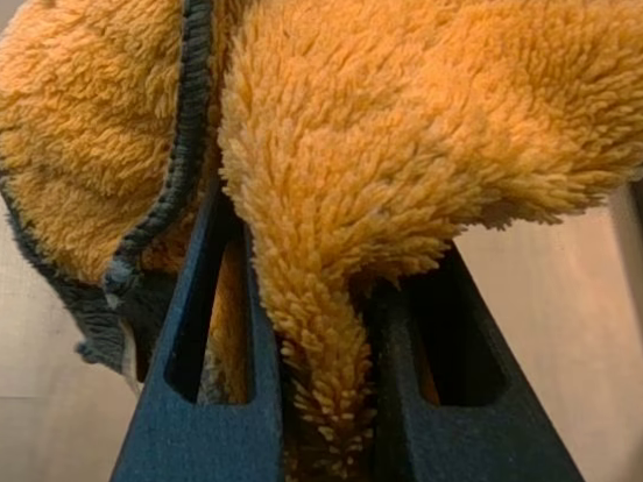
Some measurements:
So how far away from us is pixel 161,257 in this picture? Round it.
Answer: 12 centimetres
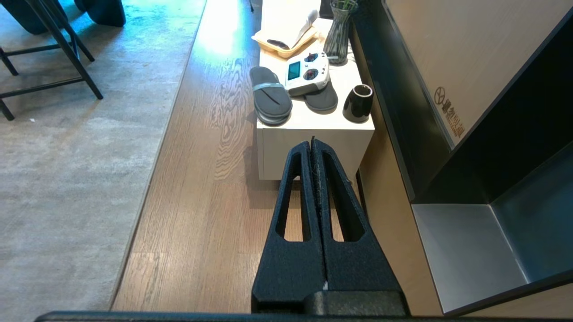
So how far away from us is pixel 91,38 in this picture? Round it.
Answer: 184 centimetres
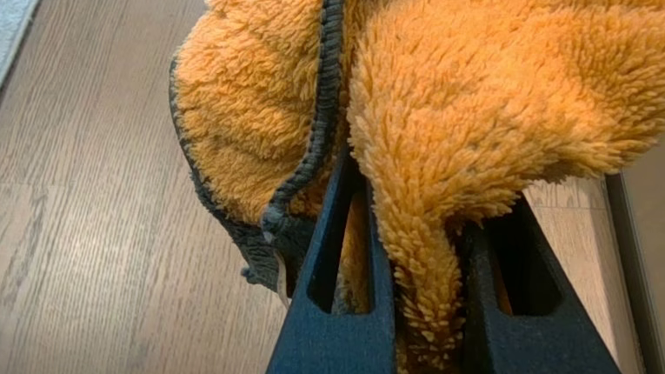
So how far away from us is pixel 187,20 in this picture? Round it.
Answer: 93 centimetres
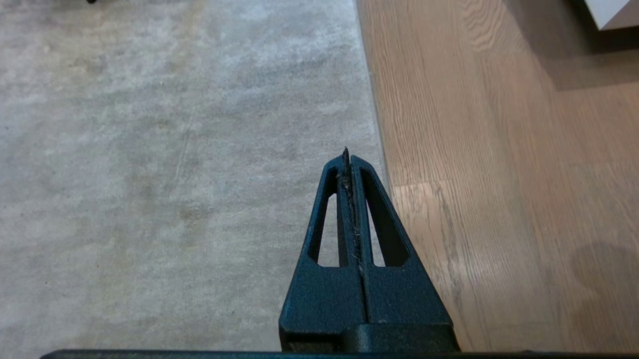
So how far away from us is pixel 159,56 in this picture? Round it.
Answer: 86 centimetres
